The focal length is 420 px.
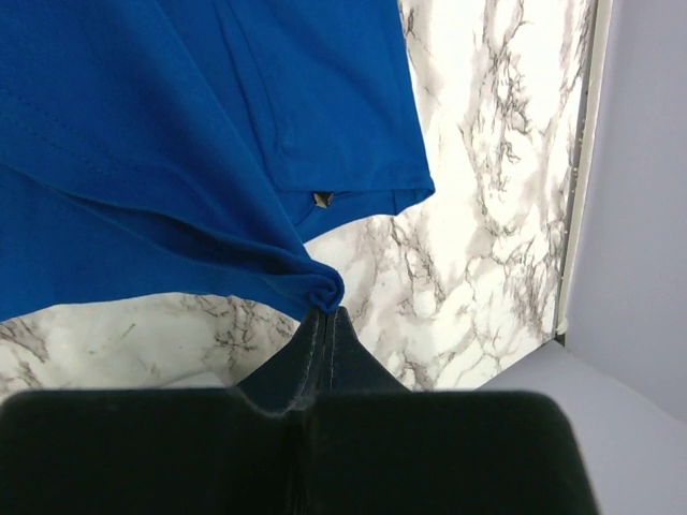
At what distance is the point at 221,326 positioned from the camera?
0.312 m

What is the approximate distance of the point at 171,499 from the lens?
0.029m

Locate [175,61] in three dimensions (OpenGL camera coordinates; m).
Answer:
(-0.086, 0.100, -0.211)

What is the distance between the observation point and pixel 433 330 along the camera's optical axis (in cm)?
44.2

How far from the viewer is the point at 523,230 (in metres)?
0.451

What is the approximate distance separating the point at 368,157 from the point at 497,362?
36.0 centimetres

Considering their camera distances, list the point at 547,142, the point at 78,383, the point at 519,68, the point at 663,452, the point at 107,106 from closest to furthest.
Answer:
the point at 107,106 < the point at 78,383 < the point at 519,68 < the point at 547,142 < the point at 663,452

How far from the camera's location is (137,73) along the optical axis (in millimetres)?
209

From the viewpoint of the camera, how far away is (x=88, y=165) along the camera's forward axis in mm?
219

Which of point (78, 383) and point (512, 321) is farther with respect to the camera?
point (512, 321)

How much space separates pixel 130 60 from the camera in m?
0.205

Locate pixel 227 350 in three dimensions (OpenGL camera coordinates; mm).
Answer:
(-91, -69, -322)

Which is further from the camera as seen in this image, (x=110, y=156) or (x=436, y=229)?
(x=436, y=229)

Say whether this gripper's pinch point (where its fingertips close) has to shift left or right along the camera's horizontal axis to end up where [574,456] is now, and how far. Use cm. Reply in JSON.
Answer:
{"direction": "right", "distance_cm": 2.3}

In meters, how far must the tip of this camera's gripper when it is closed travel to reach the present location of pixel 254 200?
0.105

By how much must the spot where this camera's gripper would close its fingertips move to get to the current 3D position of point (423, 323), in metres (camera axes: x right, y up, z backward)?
(0.084, -0.045, -0.280)

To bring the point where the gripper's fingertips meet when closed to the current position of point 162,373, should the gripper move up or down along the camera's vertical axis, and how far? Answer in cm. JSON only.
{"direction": "down", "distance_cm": 6.3}

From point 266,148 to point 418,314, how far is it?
234 mm

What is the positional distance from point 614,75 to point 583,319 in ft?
1.051

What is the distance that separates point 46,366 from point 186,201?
142 mm

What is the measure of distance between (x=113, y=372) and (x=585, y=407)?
0.557 metres

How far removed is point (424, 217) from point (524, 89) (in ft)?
0.470

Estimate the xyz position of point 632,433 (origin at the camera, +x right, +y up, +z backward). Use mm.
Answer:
(352, -214, -511)

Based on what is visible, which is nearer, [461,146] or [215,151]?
[215,151]

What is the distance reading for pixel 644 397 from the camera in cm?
54.5

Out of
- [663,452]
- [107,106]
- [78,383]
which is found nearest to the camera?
[107,106]

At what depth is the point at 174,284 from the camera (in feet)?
0.875
